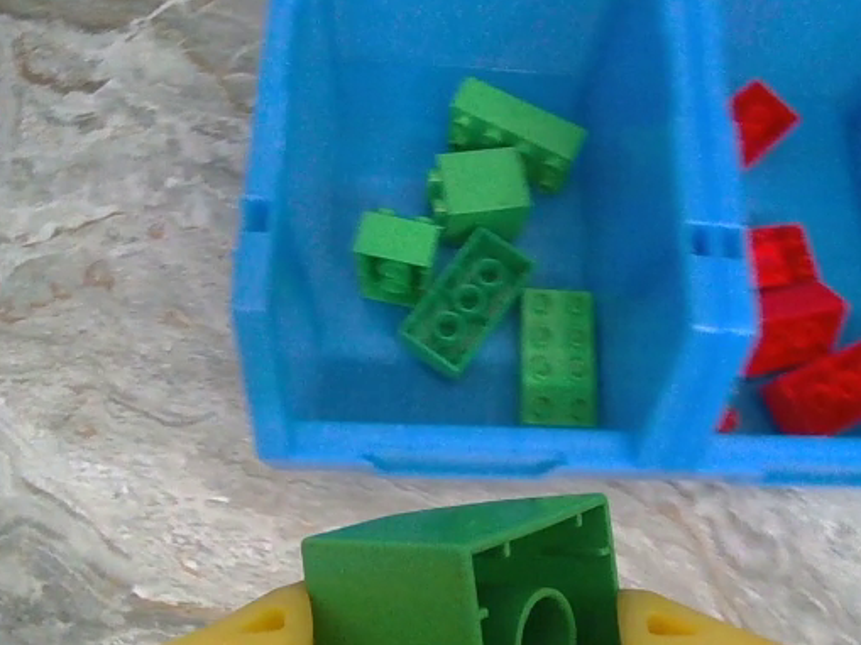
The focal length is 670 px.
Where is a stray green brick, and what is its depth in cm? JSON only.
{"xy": [491, 117], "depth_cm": 31.2}
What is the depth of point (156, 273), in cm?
31.4
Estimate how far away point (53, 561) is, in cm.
27.6
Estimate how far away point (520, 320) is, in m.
0.30
